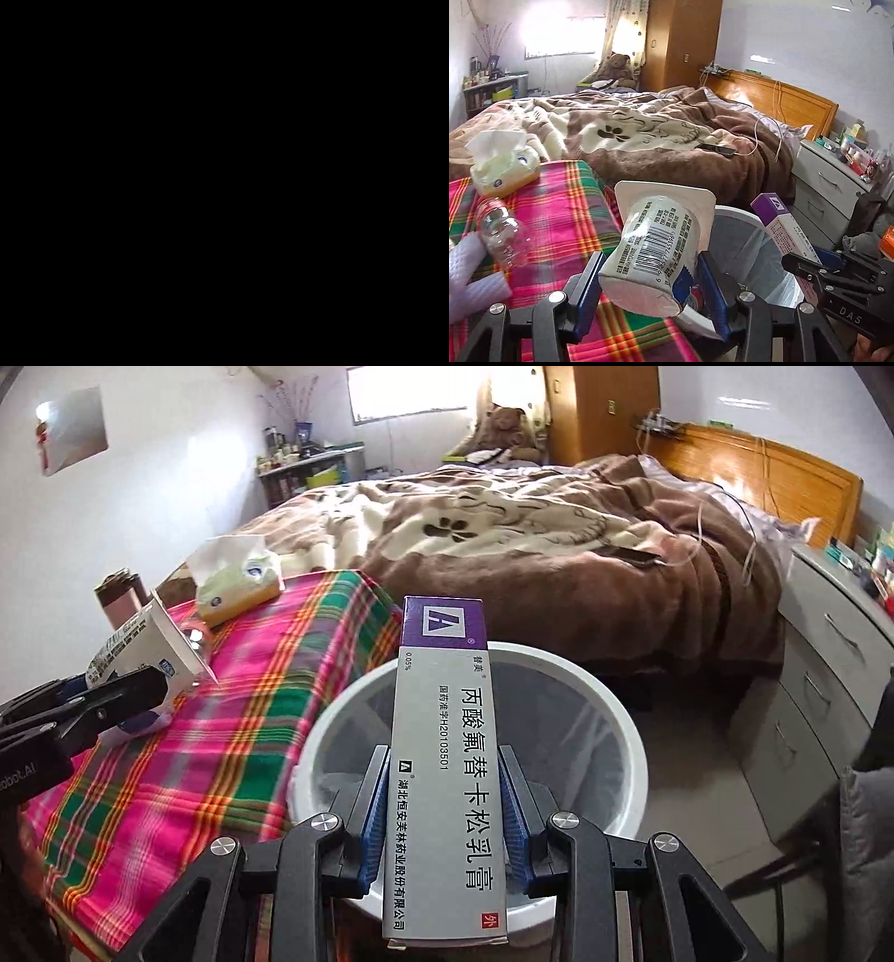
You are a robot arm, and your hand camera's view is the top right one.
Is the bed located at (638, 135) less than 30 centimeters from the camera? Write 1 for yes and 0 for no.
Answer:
0
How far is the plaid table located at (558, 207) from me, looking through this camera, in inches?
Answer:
12.1
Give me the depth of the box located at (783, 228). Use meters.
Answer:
0.186
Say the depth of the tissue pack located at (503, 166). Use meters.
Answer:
0.296
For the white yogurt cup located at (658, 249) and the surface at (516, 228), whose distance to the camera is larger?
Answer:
surface at (516, 228)
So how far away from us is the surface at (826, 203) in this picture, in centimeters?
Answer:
73.1
